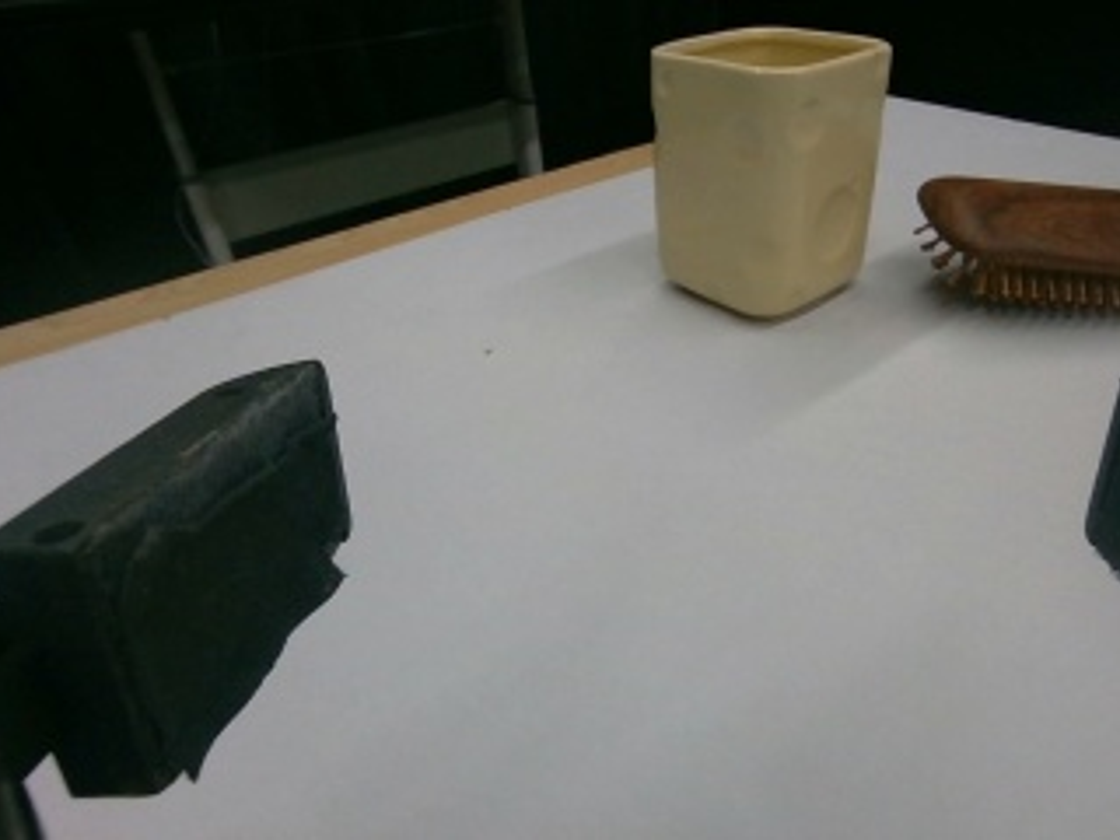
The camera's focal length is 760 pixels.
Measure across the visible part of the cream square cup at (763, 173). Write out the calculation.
True size ≈ 9.5 cm
Edge pixels: (656, 173), (873, 173)
Size in the image = 873 - 656 = 217 px
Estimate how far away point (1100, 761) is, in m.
0.17
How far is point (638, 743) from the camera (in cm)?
18.0
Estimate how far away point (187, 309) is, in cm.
41.2
